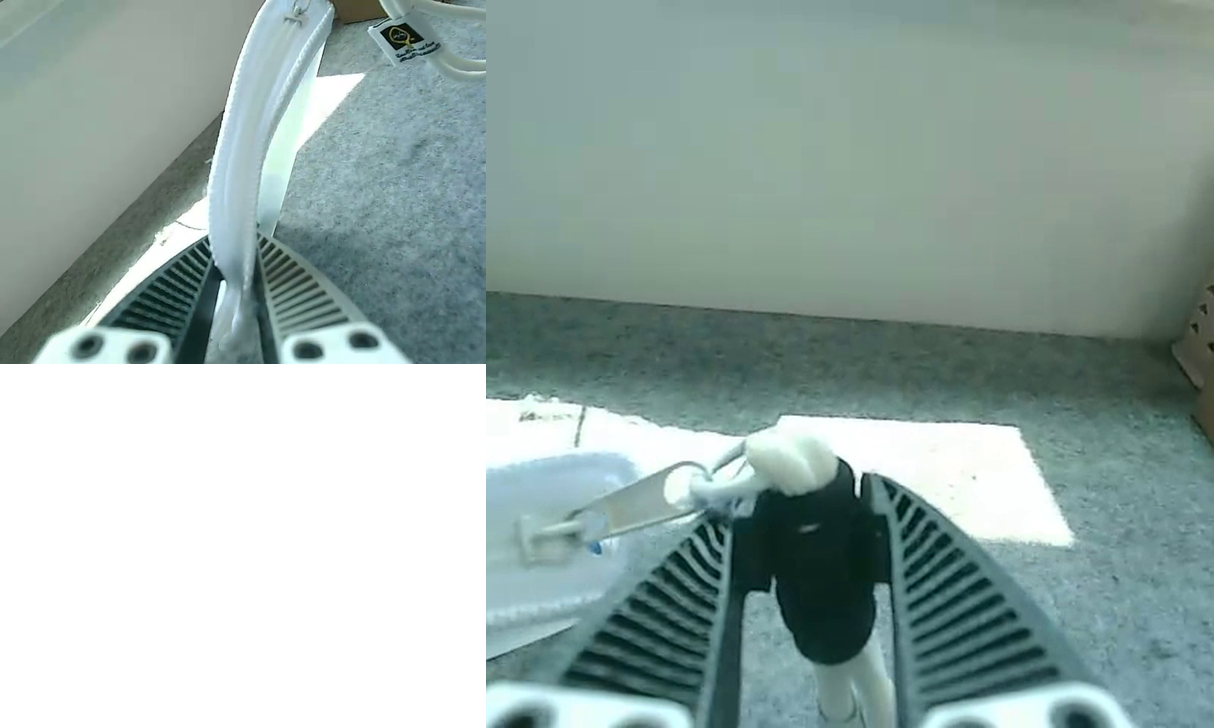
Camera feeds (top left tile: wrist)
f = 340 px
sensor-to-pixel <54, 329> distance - 373 millimeters
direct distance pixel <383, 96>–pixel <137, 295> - 349 millimeters
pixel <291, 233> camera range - 299 millimeters
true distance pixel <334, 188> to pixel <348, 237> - 56 millimeters
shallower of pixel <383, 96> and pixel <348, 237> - Pixel <348, 237>
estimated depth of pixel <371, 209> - 275 millimeters
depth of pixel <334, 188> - 309 millimeters
